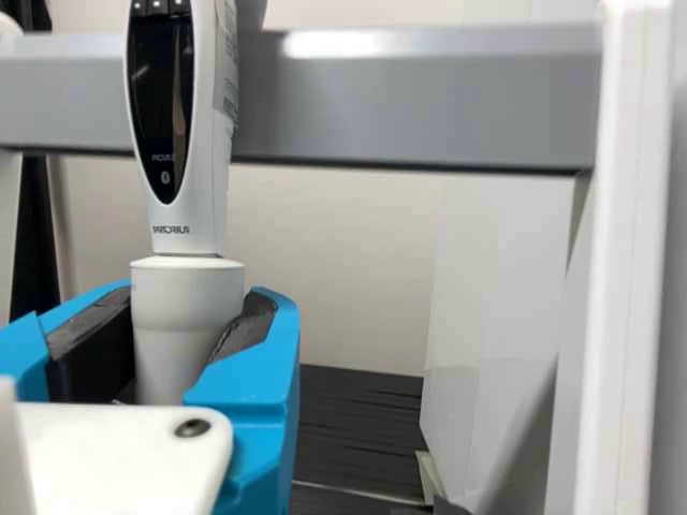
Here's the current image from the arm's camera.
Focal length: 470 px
At what distance from the camera does the spot at pixel (x=465, y=237) appear? [mm]
380

how far is it the spot at pixel (x=465, y=237) to the pipette near (x=177, y=119)
[mm]
305

The pipette near (x=177, y=119) closer than 250 mm to the lens?
yes

Need to know the nearer one: the spot at pixel (x=265, y=176) or the spot at pixel (x=556, y=480).
spot at pixel (x=556, y=480)

Let me know the depth of the spot at pixel (x=663, y=459). [mm]
175

Going by depth from the camera, is the spot at pixel (x=345, y=349) the nearer one relative to the spot at pixel (x=564, y=321)?
no

